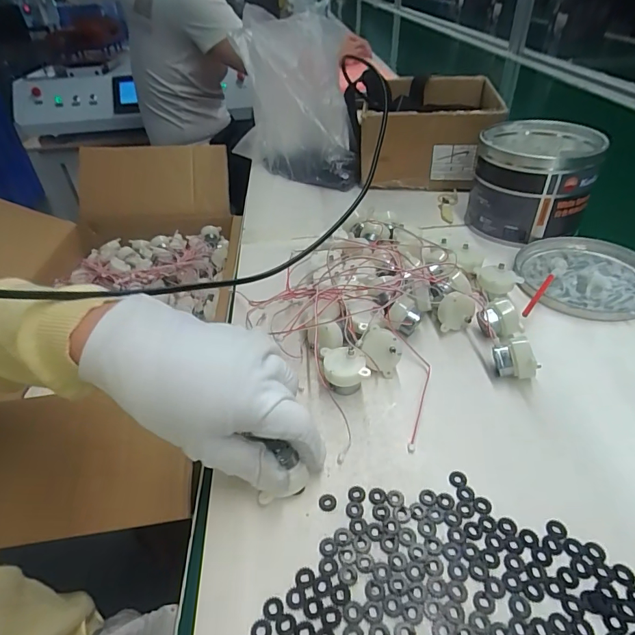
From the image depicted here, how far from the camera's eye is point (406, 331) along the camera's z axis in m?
0.373

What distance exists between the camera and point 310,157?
2.135 feet

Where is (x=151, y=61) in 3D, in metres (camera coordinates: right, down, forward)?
(-0.406, -0.625, 1.051)

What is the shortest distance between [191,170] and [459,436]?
2.284 ft

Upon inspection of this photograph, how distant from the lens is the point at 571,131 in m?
0.491

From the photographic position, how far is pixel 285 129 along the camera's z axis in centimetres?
66.7

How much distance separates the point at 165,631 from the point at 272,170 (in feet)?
1.965

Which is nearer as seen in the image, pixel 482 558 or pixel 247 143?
pixel 482 558

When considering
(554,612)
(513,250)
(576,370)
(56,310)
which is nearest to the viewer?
(554,612)

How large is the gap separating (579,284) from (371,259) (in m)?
0.207

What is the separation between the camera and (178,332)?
249 millimetres

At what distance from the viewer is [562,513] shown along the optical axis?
255 mm

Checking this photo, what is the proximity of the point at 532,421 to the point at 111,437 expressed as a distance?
0.361 metres

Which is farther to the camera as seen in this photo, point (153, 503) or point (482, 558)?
point (153, 503)

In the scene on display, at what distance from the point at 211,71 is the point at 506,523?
50.53 inches

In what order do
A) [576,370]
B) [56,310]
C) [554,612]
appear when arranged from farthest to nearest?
[576,370]
[56,310]
[554,612]

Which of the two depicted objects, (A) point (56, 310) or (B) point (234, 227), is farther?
(B) point (234, 227)

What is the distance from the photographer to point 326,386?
13.33 inches

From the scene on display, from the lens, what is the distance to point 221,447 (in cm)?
24.4

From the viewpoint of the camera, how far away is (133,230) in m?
0.759

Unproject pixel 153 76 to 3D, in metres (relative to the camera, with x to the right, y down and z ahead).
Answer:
(-0.412, -0.605, 1.080)

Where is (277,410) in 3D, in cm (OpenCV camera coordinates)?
(-2.3, 5.3, 24.3)

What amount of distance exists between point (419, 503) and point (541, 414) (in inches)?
4.67
